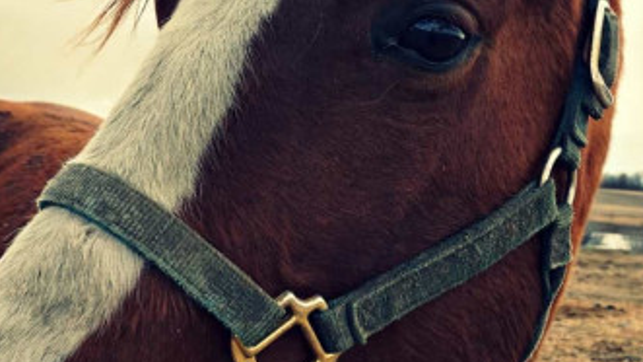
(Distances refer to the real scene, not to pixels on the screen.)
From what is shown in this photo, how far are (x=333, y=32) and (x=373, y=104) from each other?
153 mm

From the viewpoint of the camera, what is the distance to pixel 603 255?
66.0ft

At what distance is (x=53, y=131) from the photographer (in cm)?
327

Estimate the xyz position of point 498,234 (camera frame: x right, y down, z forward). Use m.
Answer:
(0.35, 0.11, 1.41)

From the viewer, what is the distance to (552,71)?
1.49m

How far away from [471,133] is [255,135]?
1.40ft

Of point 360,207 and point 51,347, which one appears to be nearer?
point 51,347

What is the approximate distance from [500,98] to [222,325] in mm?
699

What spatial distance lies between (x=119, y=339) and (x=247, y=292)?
8.9 inches

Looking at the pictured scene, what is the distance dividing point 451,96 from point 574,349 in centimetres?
779

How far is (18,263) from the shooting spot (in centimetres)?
115

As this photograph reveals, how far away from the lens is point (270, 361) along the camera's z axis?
1.26 meters

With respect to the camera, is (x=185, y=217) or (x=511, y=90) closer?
(x=185, y=217)

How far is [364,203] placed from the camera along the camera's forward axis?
1.30 metres

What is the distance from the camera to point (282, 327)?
4.03 feet

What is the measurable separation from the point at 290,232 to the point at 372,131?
0.78 feet

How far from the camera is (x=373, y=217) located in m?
1.31

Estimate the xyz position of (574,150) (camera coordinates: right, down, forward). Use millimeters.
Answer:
(536, -65, 1503)

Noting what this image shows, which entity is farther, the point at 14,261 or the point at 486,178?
the point at 486,178

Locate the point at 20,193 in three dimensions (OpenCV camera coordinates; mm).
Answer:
(-1226, 51, 2784)

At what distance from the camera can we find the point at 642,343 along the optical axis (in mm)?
8480
